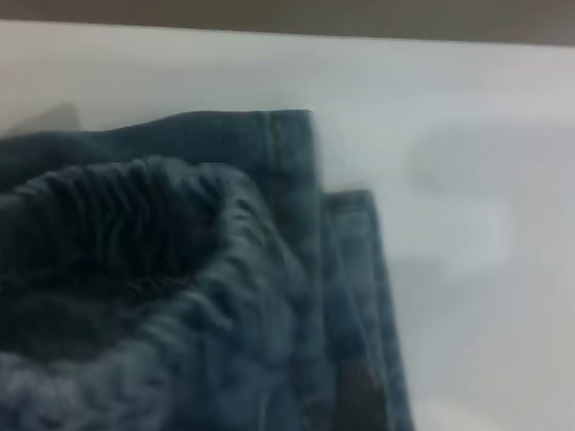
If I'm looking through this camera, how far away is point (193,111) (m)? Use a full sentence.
From where the picture was taken, point (193,111) is about 0.30 m away.
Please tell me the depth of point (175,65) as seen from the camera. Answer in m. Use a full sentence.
The photo places point (175,65) at a depth of 0.30 m.
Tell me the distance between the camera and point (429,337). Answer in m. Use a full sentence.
Looking through the camera, point (429,337) is about 0.29 m away.
